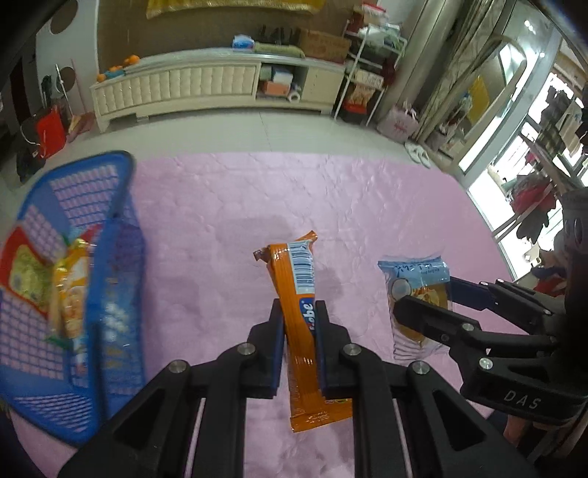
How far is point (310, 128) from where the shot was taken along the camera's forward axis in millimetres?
1308

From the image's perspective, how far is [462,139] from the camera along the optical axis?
223.1 cm

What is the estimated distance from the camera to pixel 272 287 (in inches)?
10.51

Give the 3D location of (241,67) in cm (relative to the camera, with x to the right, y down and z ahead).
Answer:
(-33.5, -108.3, 99.6)

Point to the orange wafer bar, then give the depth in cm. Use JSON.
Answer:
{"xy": [300, 316], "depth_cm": 10.6}

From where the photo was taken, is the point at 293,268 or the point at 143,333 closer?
the point at 293,268

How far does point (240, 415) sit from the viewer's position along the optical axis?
0.164 ft

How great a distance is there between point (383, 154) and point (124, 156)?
1.544 metres

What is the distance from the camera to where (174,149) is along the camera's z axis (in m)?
0.966

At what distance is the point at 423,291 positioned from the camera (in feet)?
0.429

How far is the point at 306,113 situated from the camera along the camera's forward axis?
4.662 ft

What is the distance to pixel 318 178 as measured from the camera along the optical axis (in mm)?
390

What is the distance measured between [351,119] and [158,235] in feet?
5.405

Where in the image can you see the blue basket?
[110,257]

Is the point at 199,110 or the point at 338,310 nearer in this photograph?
the point at 338,310

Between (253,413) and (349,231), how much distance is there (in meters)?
0.281

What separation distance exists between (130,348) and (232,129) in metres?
1.272

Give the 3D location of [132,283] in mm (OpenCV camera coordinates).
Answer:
(-163, 35, 177)

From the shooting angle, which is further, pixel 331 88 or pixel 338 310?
pixel 331 88
